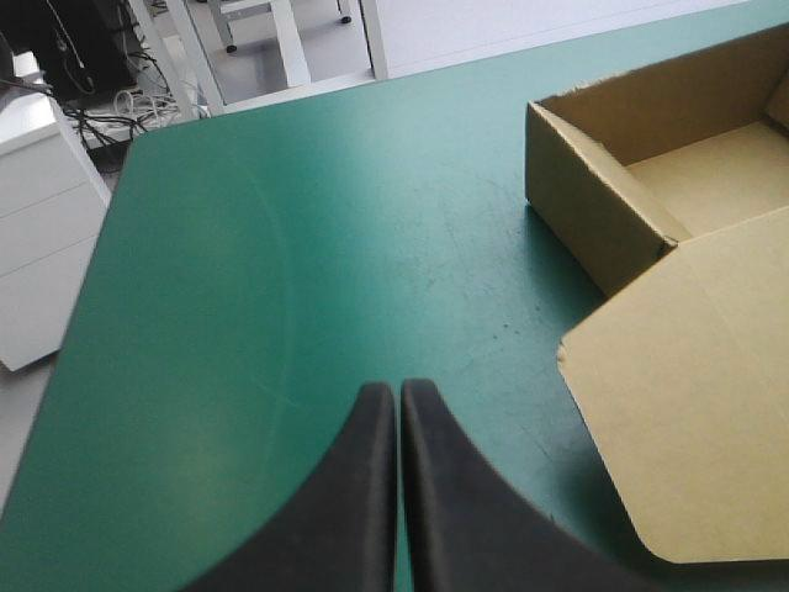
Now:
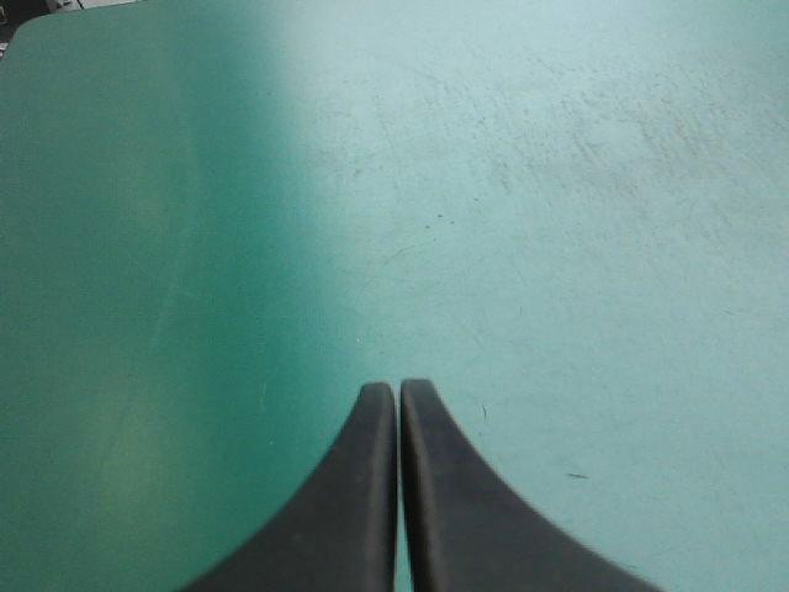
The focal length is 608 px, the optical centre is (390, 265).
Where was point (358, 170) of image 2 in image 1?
[430, 280]
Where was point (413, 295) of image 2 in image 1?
[485, 405]
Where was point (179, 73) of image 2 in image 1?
[270, 185]
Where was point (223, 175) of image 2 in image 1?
[315, 287]
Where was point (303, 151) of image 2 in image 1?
[382, 261]
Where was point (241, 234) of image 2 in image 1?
[333, 345]
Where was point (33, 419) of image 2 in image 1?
[179, 520]
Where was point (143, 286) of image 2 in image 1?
[256, 396]
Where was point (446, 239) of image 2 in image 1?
[512, 349]
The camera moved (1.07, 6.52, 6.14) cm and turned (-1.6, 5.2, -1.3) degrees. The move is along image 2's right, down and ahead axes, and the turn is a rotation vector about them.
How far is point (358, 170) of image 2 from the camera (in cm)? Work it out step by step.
In image 1: (430, 280)
Lens distortion: small
With the camera's turn undone = (430, 280) rotated by (1.6, -5.2, 1.3) degrees = (375, 263)
Shift in y = 263 - 170 = 93 px
Pixels from centre = 263 - 265 = -2 px
Depth = (focal length × move down - pixels from centre × move ahead) / shift = (608 × 6.52 - (-2) × 6.14) / 93 = (3964.16 - (-12.28)) / 93 = 3976.44 / 93 = 42.8 cm
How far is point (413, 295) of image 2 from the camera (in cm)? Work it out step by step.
In image 1: (485, 405)
Lens distortion: small
With the camera's turn undone = (485, 405) rotated by (1.6, -5.2, 1.3) degrees = (426, 387)
Shift in y = 387 - 295 = 92 px
Pixels from centre = 387 - 265 = 122 px
Depth = (focal length × move down - pixels from centre × move ahead) / shift = (608 × 6.52 - 122 × 6.14) / 92 = (3964.16 - 749.08) / 92 = 3215.08 / 92 = 34.9 cm
